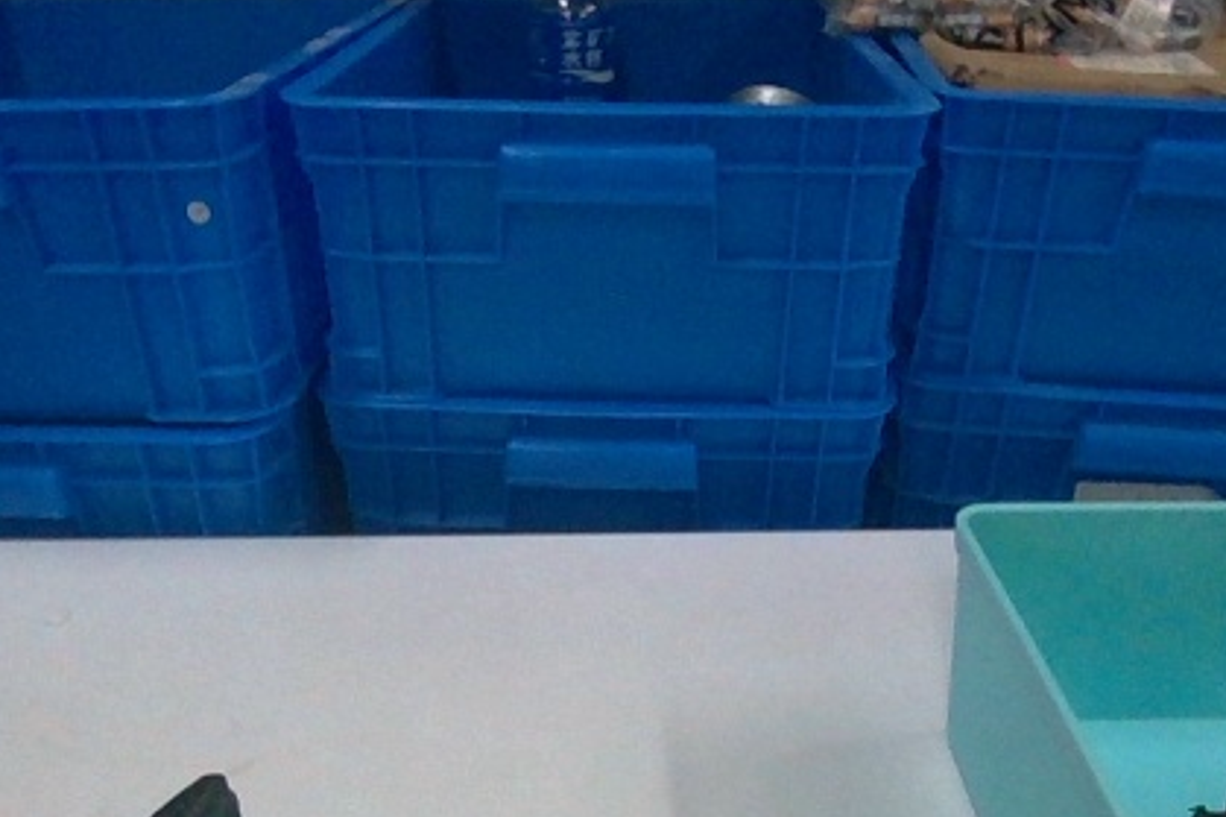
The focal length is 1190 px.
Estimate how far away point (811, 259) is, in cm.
58.9
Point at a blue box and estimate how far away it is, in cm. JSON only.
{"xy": [674, 244], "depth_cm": 58.2}
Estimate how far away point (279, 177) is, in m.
0.574
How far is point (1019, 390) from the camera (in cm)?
65.7
